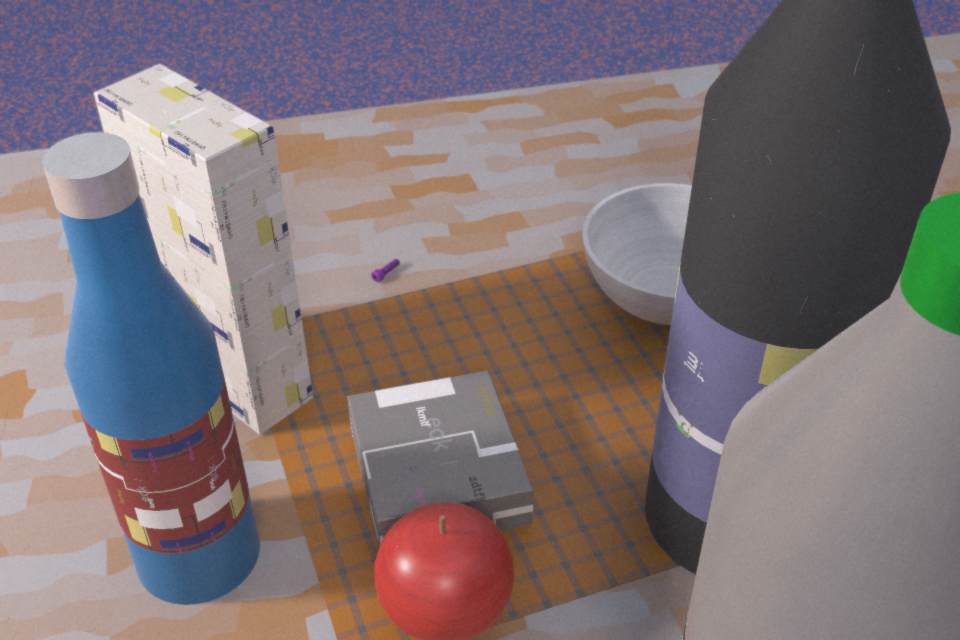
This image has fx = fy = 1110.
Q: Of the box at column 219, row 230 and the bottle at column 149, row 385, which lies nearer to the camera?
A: bottle
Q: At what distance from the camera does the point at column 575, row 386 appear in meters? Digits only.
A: 0.630
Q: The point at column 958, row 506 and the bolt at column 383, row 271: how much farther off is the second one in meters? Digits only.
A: 0.464
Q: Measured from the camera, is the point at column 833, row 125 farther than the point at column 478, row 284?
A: no
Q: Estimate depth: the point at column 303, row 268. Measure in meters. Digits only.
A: 0.712
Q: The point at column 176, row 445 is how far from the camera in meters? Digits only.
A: 0.454
